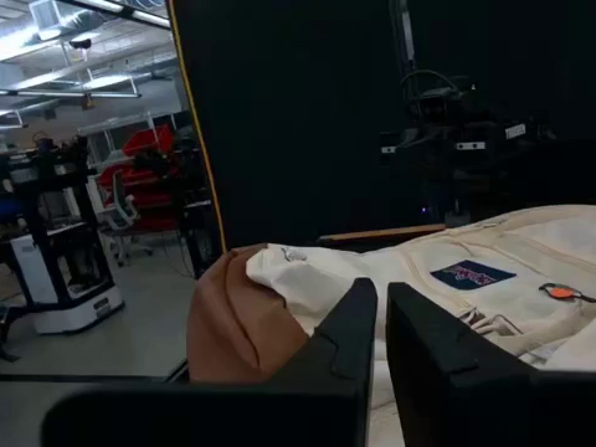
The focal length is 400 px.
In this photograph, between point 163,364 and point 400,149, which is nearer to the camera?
point 400,149

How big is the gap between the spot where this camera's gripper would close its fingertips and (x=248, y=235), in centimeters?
154.8

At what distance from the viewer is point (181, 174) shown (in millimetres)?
3054

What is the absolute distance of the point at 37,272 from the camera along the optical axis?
11.326 feet

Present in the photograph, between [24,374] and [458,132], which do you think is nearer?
[458,132]

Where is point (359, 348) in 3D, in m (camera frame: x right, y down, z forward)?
(0.010, 0.020, 0.065)

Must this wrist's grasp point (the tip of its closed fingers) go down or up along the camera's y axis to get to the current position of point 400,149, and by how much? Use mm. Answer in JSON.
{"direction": "up", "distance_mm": 124}

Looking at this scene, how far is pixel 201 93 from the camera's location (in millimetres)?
1567

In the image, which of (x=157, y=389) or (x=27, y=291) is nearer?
(x=157, y=389)

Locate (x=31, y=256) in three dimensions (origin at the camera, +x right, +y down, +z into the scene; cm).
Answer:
(-213.3, 26.6, 340.9)

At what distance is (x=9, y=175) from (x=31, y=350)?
1.36 meters

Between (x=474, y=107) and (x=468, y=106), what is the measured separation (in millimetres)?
13

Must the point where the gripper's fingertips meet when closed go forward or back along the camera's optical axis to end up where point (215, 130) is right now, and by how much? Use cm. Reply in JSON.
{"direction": "forward", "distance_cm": 147.3}

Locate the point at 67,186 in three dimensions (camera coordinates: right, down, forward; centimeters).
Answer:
(-183.6, -29.4, 338.2)

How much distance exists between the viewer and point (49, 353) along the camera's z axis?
3.18m

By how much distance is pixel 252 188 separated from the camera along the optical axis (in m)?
1.56

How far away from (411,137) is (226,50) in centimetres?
107.6

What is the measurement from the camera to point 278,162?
4.774ft

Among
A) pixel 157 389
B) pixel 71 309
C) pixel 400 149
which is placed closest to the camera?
pixel 157 389

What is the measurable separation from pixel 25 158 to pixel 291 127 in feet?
8.64

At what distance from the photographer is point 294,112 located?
1360 millimetres

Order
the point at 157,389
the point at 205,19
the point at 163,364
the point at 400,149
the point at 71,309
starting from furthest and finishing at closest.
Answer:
the point at 71,309 → the point at 163,364 → the point at 205,19 → the point at 400,149 → the point at 157,389

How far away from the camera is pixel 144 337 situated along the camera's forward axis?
3.10 meters

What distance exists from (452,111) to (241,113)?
103.4cm

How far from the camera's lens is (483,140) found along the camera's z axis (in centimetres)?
53.5

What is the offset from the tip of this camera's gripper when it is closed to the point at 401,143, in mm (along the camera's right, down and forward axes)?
(135, -139, 479)

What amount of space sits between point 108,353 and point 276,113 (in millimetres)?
2411
